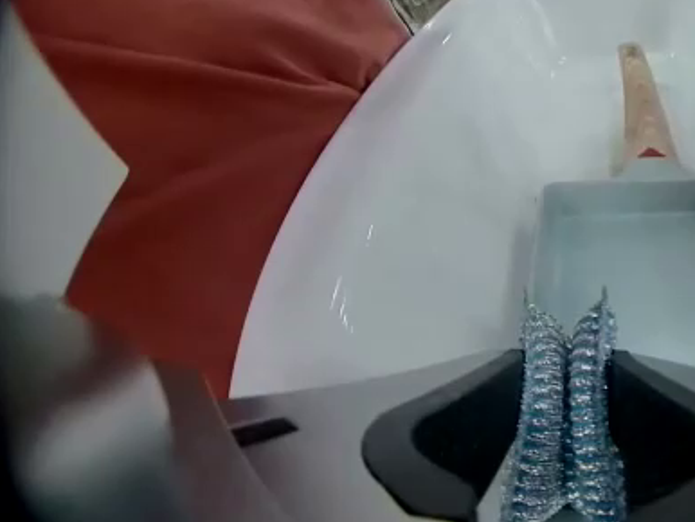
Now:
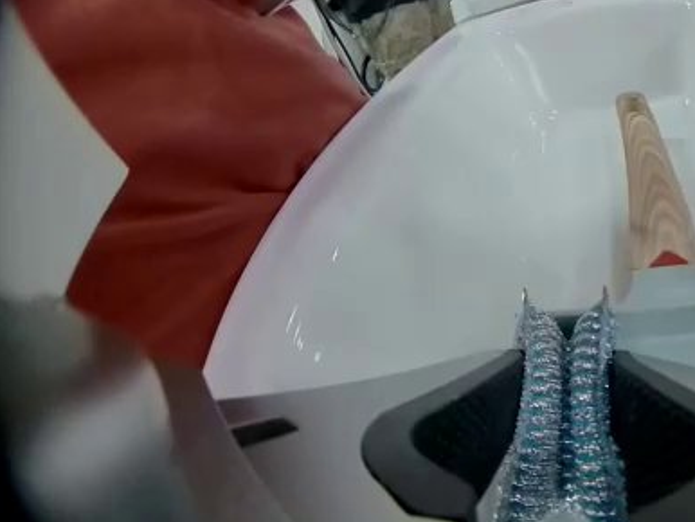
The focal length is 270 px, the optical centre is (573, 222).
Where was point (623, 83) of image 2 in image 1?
[624, 35]
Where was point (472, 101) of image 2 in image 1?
[498, 44]
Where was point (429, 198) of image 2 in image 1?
[473, 108]
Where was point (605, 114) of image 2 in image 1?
[608, 60]
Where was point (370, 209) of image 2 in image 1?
[436, 106]
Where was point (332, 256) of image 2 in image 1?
[413, 131]
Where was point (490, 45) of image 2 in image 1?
[509, 0]
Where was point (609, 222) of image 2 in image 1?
[607, 141]
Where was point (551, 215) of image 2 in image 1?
[561, 135]
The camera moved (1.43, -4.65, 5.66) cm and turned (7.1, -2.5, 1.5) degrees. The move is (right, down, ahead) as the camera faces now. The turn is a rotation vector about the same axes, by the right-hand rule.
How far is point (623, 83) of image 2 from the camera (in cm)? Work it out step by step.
Same point in image 1: (624, 35)
Lens distortion: too large to triangulate
Depth ≈ 26.3 cm
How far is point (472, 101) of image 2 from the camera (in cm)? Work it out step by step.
Same point in image 1: (498, 44)
Lens distortion: too large to triangulate
Depth ≈ 20.6 cm
